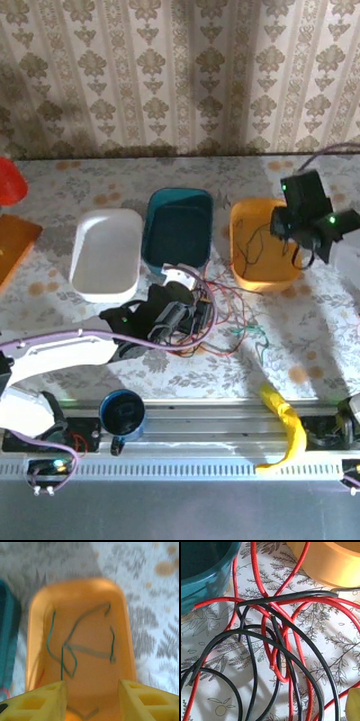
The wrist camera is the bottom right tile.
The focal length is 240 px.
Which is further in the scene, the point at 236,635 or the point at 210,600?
the point at 236,635

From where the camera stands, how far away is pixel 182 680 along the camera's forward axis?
0.176 meters

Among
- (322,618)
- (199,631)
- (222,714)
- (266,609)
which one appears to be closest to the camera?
(266,609)

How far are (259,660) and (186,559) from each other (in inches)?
5.01

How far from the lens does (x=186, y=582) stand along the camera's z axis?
0.487 ft

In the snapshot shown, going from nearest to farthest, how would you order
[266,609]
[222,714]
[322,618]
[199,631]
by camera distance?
[266,609]
[222,714]
[199,631]
[322,618]

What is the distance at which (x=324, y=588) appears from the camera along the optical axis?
240 millimetres

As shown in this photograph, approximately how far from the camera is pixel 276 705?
0.633 ft

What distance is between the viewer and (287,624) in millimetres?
163

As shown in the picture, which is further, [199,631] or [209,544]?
[209,544]

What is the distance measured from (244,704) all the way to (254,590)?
0.348 feet

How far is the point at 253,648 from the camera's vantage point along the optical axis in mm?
208

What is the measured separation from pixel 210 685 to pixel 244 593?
0.302 feet

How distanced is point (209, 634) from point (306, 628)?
0.290 feet

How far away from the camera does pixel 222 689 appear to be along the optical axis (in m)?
0.192

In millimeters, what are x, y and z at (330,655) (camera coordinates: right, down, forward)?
(52, 21, 215)

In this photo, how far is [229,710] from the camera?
0.613 ft

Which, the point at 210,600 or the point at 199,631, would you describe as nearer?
the point at 210,600

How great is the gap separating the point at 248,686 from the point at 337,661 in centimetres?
8.1

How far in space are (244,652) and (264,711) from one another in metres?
0.051

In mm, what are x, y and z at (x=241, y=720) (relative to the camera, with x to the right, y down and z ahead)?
(-23, 68, 183)

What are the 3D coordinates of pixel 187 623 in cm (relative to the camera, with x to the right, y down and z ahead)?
(-7.5, -0.7, 20.8)

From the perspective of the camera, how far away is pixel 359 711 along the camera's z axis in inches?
3.41
